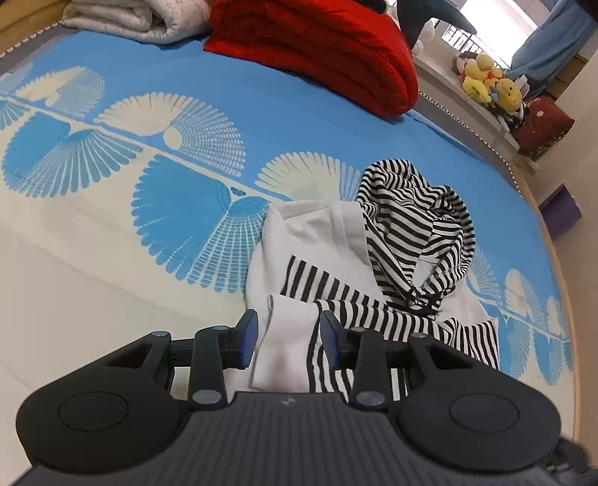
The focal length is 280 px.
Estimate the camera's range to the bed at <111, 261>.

The depth is 0.279 m.

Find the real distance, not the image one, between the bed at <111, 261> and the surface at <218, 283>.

I'd say 0.134 m.

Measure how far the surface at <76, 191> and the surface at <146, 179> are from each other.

Estimated: 0.110 m.

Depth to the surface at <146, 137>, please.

Roughly 0.380 m from the viewpoint.

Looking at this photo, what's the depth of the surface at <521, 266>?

I'd estimate 0.637 m.

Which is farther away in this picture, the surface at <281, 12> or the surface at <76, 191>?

The surface at <281, 12> is further away.

